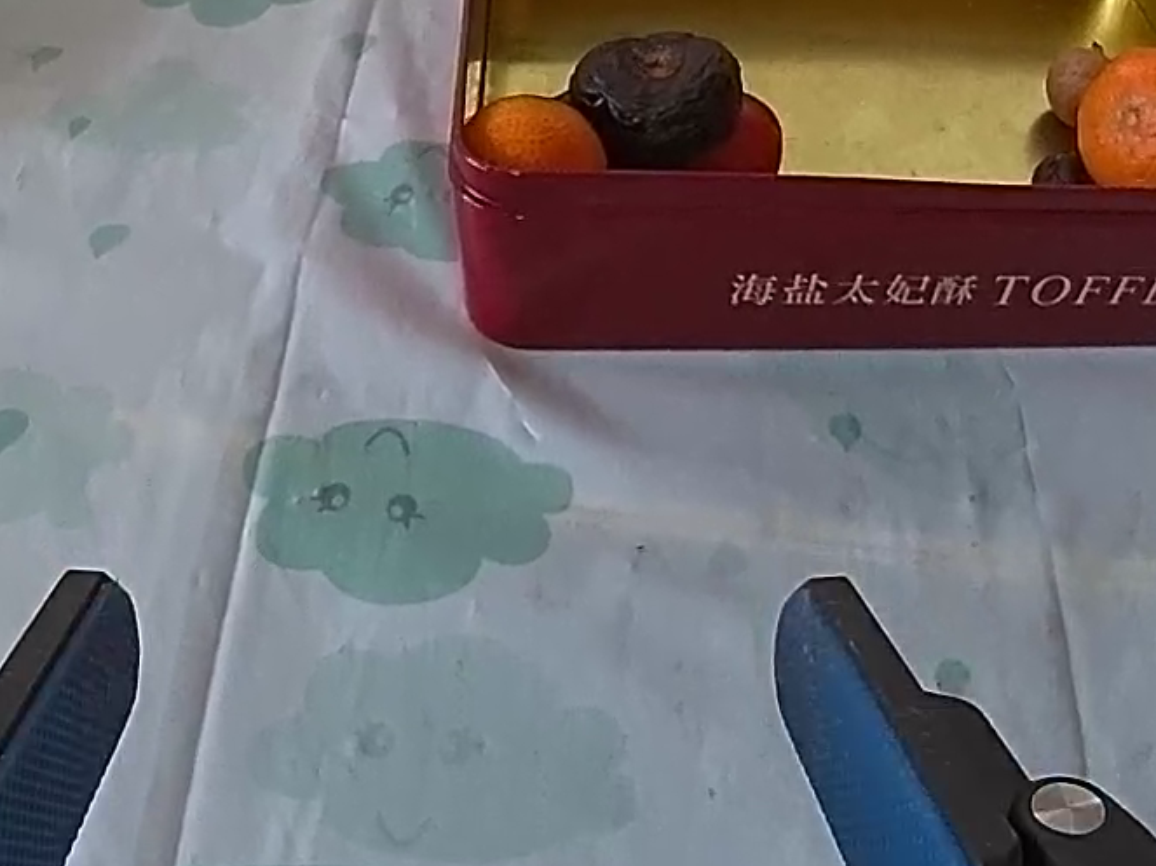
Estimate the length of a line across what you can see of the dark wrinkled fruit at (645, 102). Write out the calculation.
True size ~ 3.7 cm
Edge pixels: (581, 110), (742, 91)
Size in the image = sqrt((742 - 581)**2 + (110 - 91)**2) = 162 px
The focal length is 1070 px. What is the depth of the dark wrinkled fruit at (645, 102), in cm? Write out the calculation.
Distance from the camera = focal length * true size / size in the image = 1070 * 3.7 / 162 = 24.4 cm
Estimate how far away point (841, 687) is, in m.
0.093
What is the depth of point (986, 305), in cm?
22.1
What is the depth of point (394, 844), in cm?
17.3
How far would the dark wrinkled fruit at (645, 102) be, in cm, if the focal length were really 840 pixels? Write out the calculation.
Distance from the camera = focal length * true size / size in the image = 840 * 3.7 / 162 = 19.2 cm
